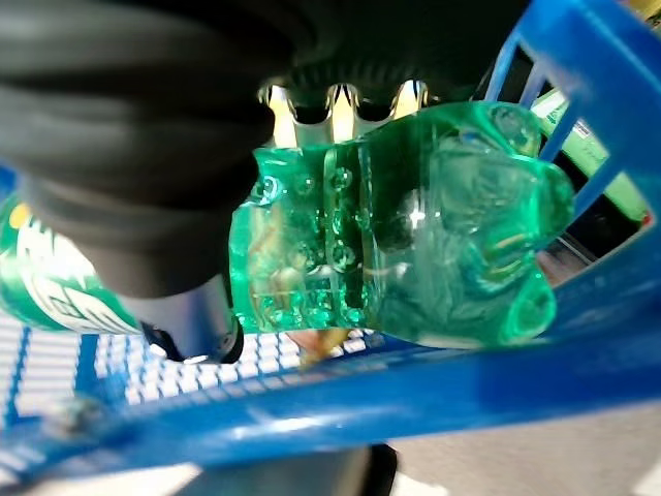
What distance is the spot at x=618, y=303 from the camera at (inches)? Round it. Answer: Roughly 5 in
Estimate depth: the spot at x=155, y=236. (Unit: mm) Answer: Roughly 59 mm
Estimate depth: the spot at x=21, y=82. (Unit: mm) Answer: Roughly 40 mm
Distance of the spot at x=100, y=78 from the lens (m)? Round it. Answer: Roughly 0.04 m
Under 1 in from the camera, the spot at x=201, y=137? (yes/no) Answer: No
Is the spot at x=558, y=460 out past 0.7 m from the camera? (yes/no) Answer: No
